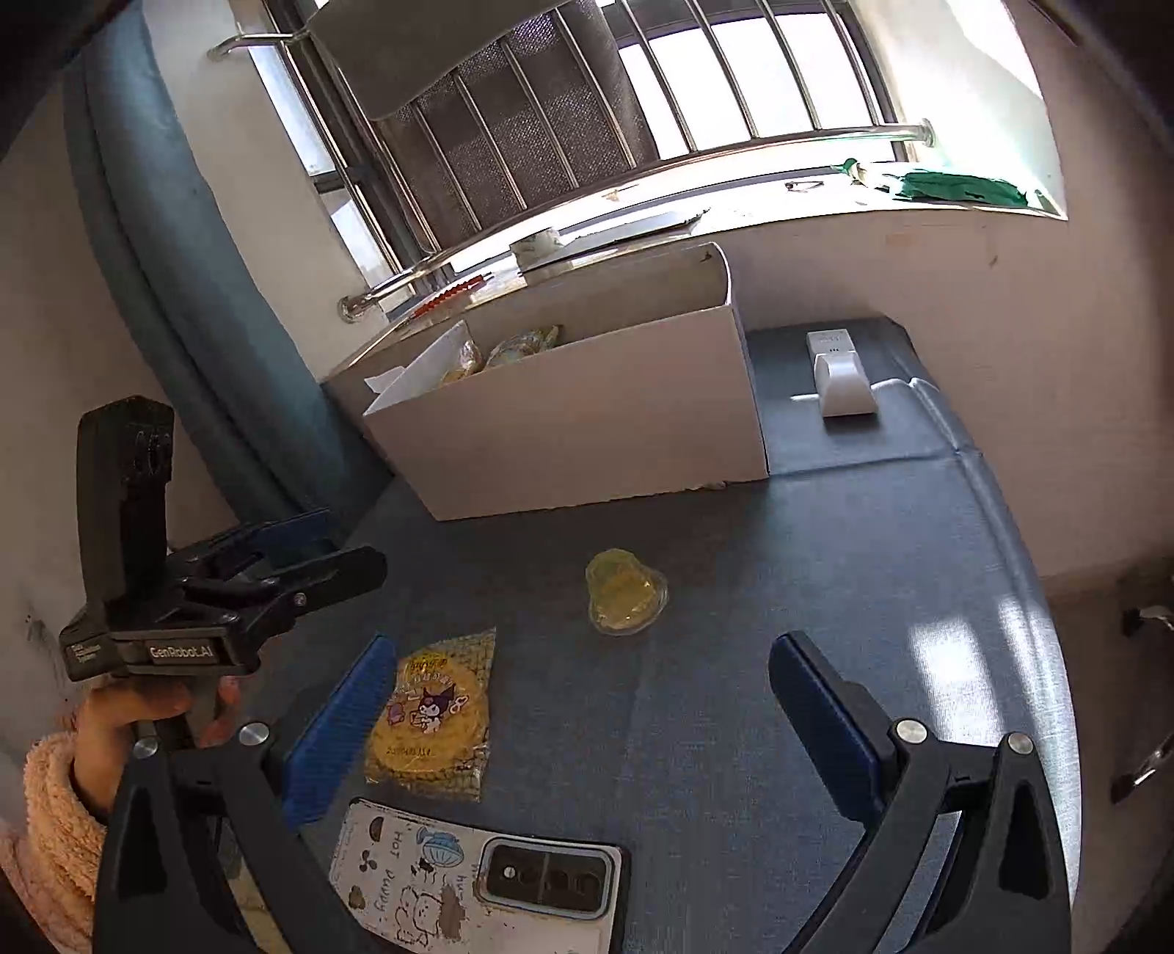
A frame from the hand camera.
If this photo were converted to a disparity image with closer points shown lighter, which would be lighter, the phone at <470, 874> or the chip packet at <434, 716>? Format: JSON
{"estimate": "the phone"}

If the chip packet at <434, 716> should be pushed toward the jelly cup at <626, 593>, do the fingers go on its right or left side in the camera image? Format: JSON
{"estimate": "left"}

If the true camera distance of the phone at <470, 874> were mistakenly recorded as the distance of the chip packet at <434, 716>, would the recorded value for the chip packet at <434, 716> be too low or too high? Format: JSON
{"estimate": "too low"}

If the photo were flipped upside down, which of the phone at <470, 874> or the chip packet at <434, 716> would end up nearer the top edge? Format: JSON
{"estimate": "the phone"}

